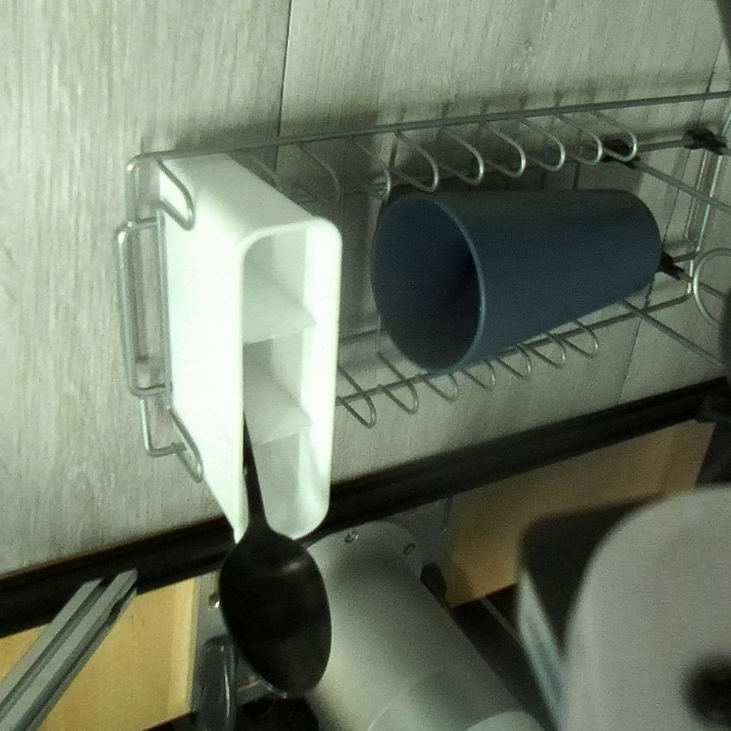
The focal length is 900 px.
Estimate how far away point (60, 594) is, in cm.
45.6
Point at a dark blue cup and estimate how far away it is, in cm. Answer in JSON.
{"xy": [509, 273], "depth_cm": 42.4}
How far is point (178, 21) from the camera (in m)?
0.378
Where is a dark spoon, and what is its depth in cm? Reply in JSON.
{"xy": [274, 598], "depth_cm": 34.5}
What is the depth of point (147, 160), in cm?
39.5
